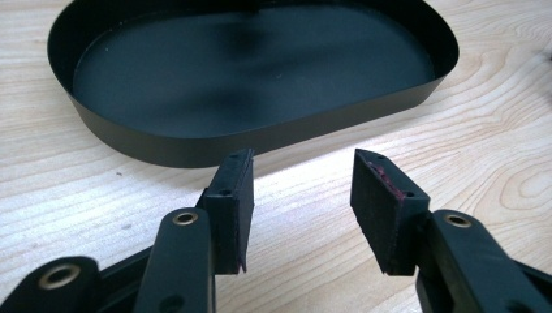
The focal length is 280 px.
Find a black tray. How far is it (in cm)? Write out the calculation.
Pixel: (198, 80)
Edges: (61, 83), (438, 83)
Size in pixels = 438 - 61 = 377 px
Real size ≈ 24.4 cm
Distance = focal length · real size / size in pixels = 280 · 24.4 / 377 = 18.1 cm
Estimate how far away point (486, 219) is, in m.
0.179
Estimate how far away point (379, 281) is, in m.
0.146
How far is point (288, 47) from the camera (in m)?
0.234
